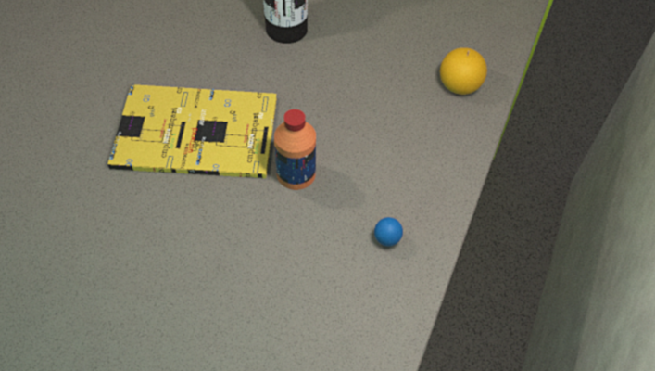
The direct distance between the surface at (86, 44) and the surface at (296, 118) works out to 0.480 metres.
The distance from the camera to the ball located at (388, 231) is 0.964 metres.
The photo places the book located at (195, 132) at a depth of 1.092 metres.
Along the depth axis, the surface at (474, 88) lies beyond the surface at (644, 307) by 0.233 metres.
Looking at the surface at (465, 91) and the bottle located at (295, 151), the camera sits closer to the bottle located at (295, 151).
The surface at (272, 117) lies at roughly 1.112 metres from the camera.
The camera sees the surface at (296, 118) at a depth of 0.952 metres.
